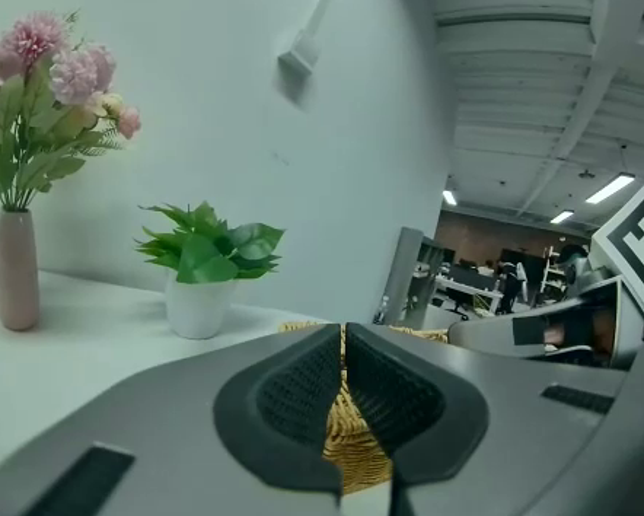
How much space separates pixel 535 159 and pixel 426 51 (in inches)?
119.22

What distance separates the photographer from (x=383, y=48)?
2.159 ft

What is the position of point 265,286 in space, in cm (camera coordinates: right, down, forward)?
(-15.6, 8.1, 61.9)

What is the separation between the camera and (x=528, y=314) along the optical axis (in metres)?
0.116

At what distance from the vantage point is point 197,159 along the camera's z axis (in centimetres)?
37.9

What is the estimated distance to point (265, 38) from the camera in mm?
355

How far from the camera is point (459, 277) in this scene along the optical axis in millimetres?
3738

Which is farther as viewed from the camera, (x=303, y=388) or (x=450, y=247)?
(x=450, y=247)

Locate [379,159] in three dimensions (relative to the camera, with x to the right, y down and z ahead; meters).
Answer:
(0.253, -0.433, 0.885)

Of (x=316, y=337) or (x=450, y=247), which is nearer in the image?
(x=316, y=337)

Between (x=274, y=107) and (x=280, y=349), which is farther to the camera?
(x=274, y=107)

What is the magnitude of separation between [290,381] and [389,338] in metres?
0.045

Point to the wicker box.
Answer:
(351, 452)

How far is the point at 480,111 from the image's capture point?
1919mm

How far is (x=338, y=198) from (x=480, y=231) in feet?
18.304

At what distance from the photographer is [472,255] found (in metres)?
4.905

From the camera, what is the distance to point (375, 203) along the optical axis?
0.958 meters

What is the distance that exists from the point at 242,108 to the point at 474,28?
2.005 m
